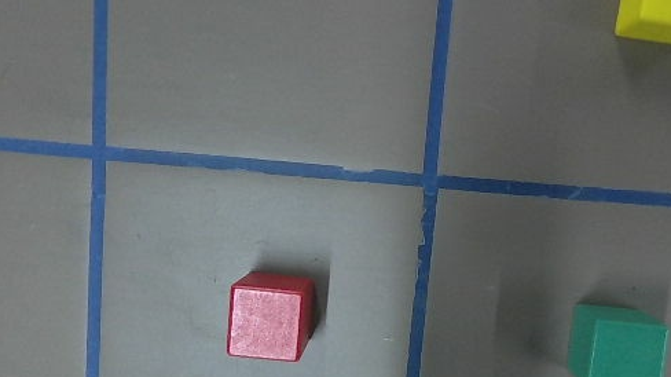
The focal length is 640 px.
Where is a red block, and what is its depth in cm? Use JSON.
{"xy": [270, 304], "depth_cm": 41.5}
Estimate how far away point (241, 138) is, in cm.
45.2
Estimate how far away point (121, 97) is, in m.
0.45
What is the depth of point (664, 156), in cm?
44.6
